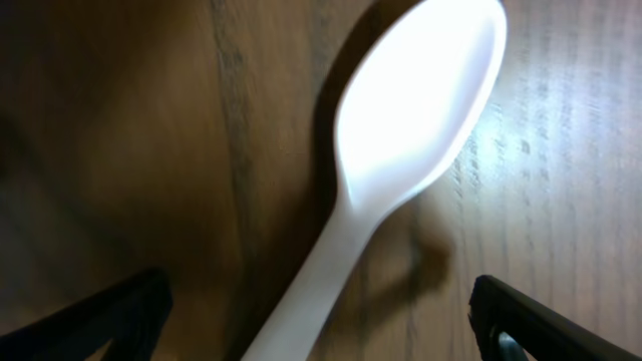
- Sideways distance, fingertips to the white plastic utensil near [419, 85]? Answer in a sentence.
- The horizontal offset in the image from the tool tip to the white plastic utensil near [419, 85] is 2.6 cm to the right.
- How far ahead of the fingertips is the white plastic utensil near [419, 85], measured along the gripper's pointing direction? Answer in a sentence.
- The forward distance from the fingertips along the tool axis to the white plastic utensil near [419, 85] is 1.3 cm.
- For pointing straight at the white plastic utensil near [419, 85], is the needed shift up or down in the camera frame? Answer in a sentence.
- As shown by the wrist cam, the gripper reaches the white plastic utensil near [419, 85] in aim by moving up.
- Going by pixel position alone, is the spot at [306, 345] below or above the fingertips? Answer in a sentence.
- In the picture, the spot at [306, 345] is below the fingertips.
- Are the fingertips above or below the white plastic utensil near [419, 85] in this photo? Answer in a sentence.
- The fingertips appear below the white plastic utensil near [419, 85] in the photo.
